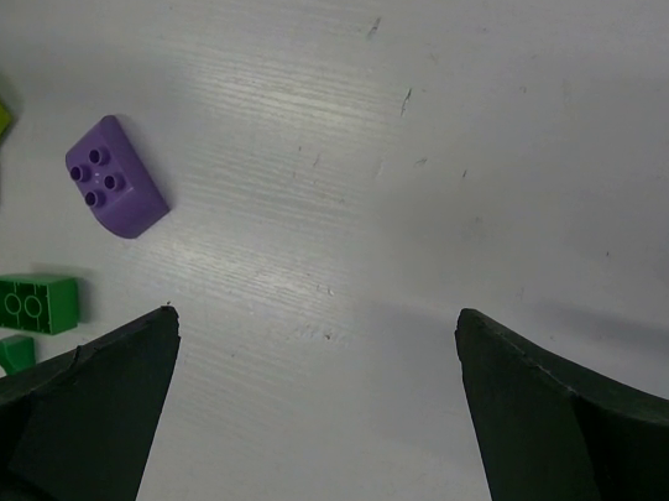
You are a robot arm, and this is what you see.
**Suppose the picture is drawn on a screen starting at its top row. Which shows up first, the green brick located at (38,303) or the purple lego located at (113,179)?
A) the purple lego
B) the green brick**
A

**Using screen coordinates where y increases downward, is the dy needed to move a cursor from the green brick located at (38,303) to the purple lego located at (113,179) positive or negative?
A) positive
B) negative**
B

